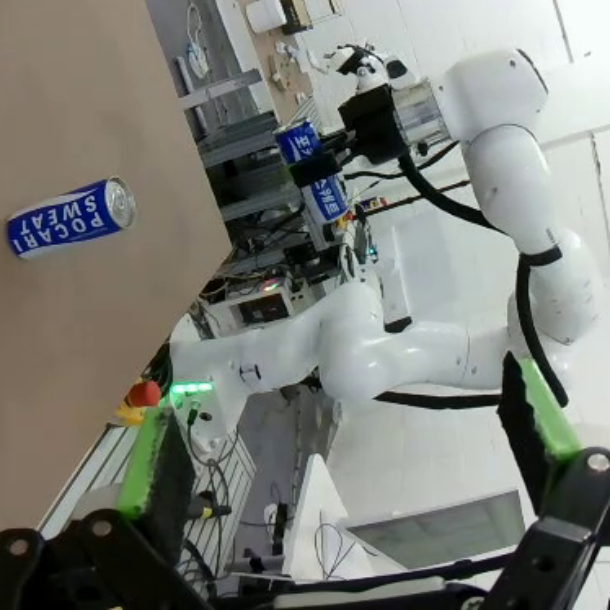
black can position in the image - no black can in this image
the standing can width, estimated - 4.7 centimeters
